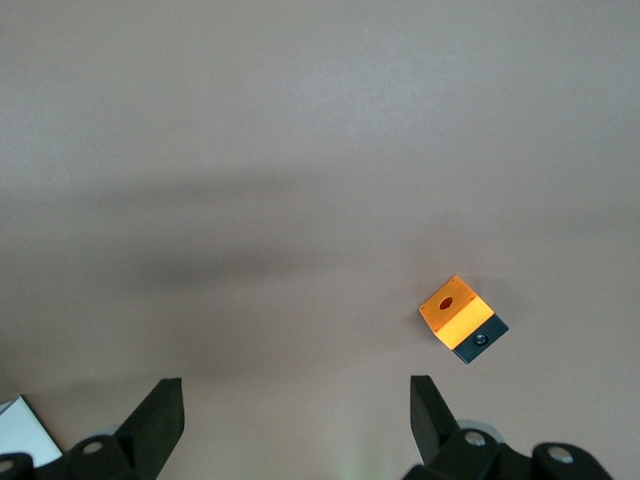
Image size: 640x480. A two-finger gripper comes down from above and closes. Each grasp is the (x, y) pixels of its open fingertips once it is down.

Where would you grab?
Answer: [[438, 342], [494, 302]]

